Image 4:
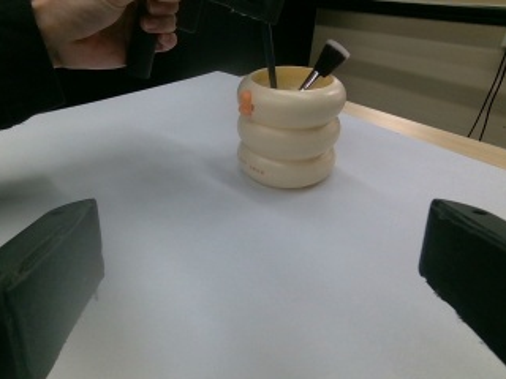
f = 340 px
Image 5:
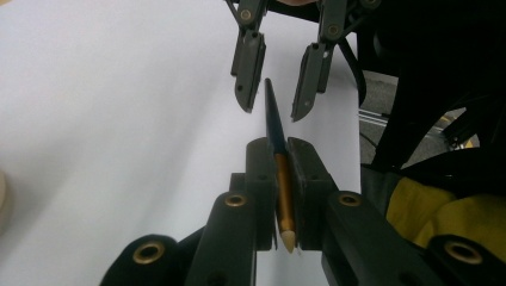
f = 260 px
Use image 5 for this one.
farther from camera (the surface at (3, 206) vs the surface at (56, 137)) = The surface at (56, 137).
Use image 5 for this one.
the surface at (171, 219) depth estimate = 20.6 cm.
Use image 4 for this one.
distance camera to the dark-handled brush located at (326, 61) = 32.2 cm.
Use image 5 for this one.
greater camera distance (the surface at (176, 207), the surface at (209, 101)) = The surface at (209, 101).
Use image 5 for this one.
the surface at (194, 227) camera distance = 20.5 cm.
